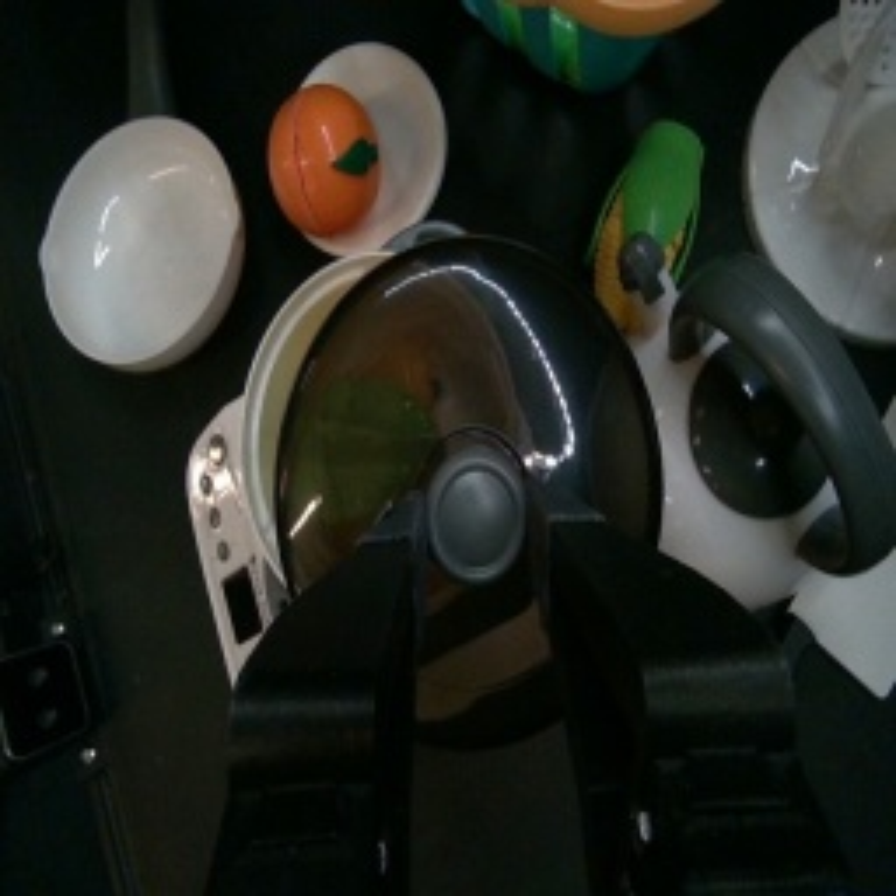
1. I'm about to grab the fruit. How wide is it?
0.053 meters
2. nearer the camera? the white bowl or the fruit
The fruit
